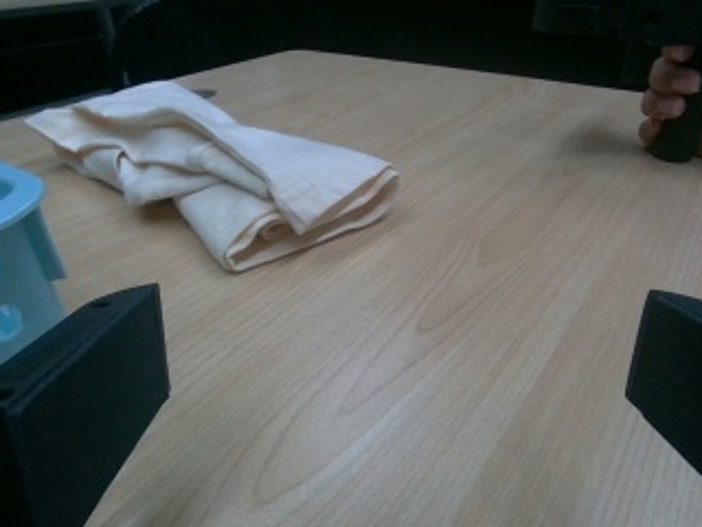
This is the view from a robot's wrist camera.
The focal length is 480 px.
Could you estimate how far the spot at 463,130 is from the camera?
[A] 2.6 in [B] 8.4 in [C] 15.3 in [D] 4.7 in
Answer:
C
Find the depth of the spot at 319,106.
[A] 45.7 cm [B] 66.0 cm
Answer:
A
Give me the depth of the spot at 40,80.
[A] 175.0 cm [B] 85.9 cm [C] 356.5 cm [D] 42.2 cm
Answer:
A
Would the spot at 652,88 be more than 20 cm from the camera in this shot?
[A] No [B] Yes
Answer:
B
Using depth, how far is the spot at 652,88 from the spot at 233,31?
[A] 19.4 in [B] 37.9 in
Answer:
B
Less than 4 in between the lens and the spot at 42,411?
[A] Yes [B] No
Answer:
A
